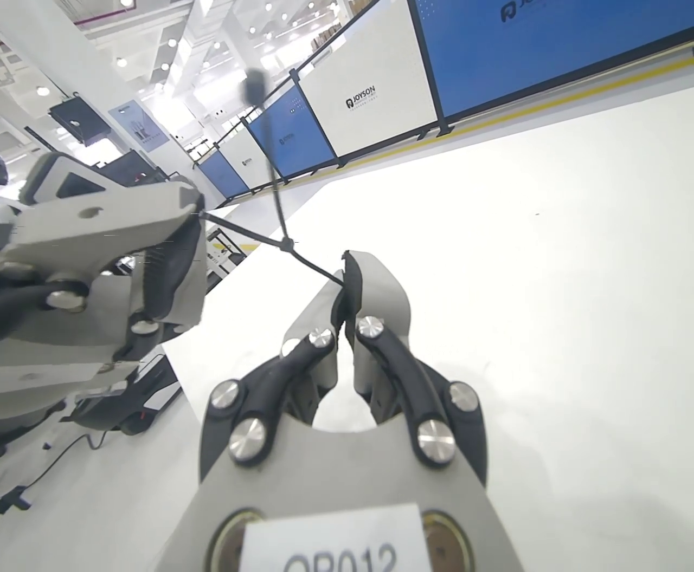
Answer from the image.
* **the white table at pixel (514, 245) z-depth:** 0.247 m
* **point-to-point distance the white table at pixel (514, 245)–point (114, 19):** 5.424 m
* **point (354, 209) camera distance:** 0.476 m
* **lens-to-point (477, 291) distance:** 0.230 m
* **farther object (point (257, 522) | point (296, 225)):** Point (296, 225)
